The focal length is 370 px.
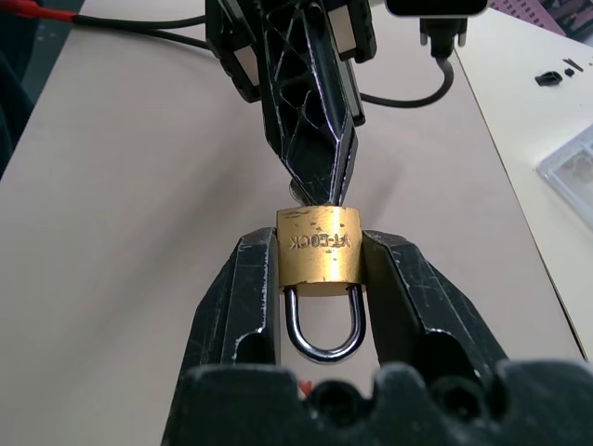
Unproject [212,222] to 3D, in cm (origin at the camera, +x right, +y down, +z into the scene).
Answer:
(-5.2, -0.1, 22.8)

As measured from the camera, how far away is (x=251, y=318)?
0.063m

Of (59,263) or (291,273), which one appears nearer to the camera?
(291,273)

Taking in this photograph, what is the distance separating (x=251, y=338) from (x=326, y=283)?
3.6 cm

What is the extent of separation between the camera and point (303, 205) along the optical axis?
115 millimetres

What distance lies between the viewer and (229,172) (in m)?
0.250

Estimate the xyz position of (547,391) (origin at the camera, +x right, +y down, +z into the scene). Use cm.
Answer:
(3.8, 2.5, 5.5)

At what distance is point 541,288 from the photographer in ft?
0.950

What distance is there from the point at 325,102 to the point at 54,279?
0.168 metres

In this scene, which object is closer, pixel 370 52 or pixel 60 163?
pixel 370 52

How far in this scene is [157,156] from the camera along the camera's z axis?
0.786 feet

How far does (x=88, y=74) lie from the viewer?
25.7 centimetres

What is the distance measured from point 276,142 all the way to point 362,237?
4.2 cm

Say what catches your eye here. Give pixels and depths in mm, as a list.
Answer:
- key (296, 195): 118 mm
- brass padlock (318, 253): 95 mm

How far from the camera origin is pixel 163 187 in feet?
0.755

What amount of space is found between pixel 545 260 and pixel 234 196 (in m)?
0.261

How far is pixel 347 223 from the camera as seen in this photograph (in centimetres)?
10.4

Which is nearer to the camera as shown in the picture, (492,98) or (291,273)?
(291,273)
